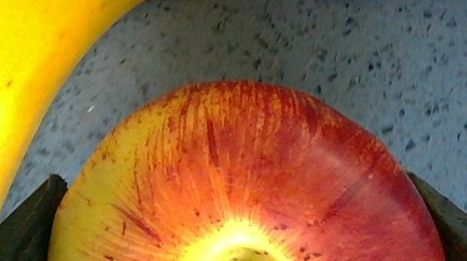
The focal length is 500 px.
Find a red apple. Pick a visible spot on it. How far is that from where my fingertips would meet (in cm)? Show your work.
Where the fingertips would meet: pixel (227, 192), depth ≈ 10.2 cm
Red apple: pixel (240, 235), depth ≈ 7.2 cm
Ahead = object depth - fingertip depth = 7.2 - 10.2 = -3.0 cm
Right of the fingertips ≈ -0.1 cm
Down from the fingertips ≈ 0.0 cm
Distance = sqrt(ahead^2 + right^2 + down^2) = sqrt((-3.0)^2 + (-0.1)^2 + 0.0^2) = 3.0 cm
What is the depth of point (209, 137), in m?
0.073
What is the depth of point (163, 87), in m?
0.152
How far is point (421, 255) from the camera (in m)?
0.071
